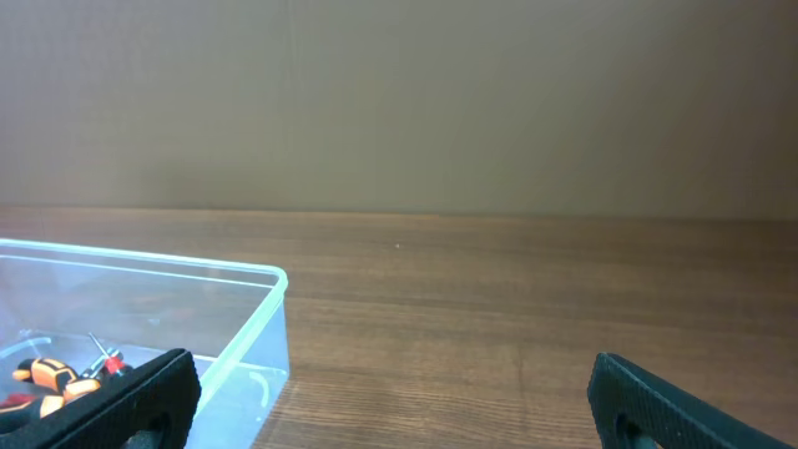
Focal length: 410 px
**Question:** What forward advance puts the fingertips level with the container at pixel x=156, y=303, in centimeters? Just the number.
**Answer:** 23.0

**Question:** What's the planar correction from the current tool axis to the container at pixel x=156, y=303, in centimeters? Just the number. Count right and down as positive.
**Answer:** -22.0, 14.8

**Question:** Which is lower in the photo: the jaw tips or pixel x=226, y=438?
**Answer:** pixel x=226, y=438

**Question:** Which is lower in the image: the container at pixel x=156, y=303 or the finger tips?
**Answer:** the finger tips

